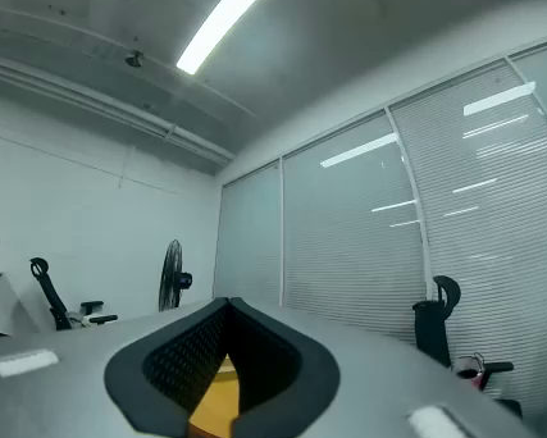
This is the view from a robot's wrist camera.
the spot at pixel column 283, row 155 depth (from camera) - 187.9cm
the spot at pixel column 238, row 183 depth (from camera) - 232.0cm
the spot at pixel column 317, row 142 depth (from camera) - 166.0cm
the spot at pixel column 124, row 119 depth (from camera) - 155.8cm
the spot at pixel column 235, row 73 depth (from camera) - 198.6cm
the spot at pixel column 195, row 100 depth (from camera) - 207.4cm
